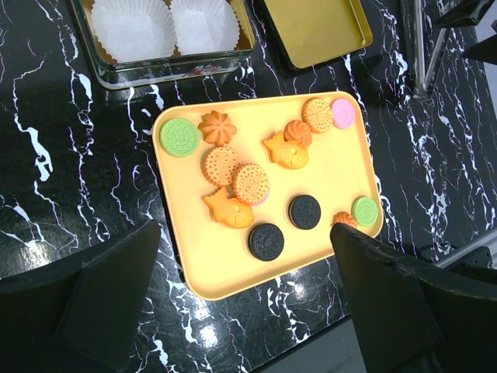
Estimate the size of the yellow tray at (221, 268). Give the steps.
Physical size ≈ 22.2 cm
Edges: (250, 99), (289, 271)
Size in pixels = √((289 - 250)² + (271 - 99)²) = 176 px
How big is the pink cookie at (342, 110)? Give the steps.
Physical size ≈ 4.3 cm
Edges: (341, 99), (346, 128)
Size in pixels = √((346 - 341)² + (128 - 99)²) = 29 px
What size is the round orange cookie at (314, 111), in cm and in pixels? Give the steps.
Physical size ≈ 4.9 cm
Edges: (307, 101), (328, 129)
Size in pixels = √((328 - 307)² + (129 - 101)²) = 35 px
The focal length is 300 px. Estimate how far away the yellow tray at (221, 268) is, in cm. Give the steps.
Depth = focal length · physical size / size in pixels = 300 · 22.2 / 176 = 37.8 cm
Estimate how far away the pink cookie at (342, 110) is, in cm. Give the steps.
Depth = focal length · physical size / size in pixels = 300 · 4.3 / 29 = 44.5 cm
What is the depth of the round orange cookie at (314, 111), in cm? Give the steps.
Depth = focal length · physical size / size in pixels = 300 · 4.9 / 35 = 42.0 cm
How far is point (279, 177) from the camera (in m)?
0.40
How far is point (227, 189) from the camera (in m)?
0.36
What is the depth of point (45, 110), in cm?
29.3
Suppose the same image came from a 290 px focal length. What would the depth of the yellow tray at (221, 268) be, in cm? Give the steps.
Depth = focal length · physical size / size in pixels = 290 · 22.2 / 176 = 36.6 cm
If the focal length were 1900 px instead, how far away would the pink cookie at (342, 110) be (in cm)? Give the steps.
Depth = focal length · physical size / size in pixels = 1900 · 4.3 / 29 = 281.7 cm
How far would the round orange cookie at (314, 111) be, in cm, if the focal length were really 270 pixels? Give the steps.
Depth = focal length · physical size / size in pixels = 270 · 4.9 / 35 = 37.8 cm
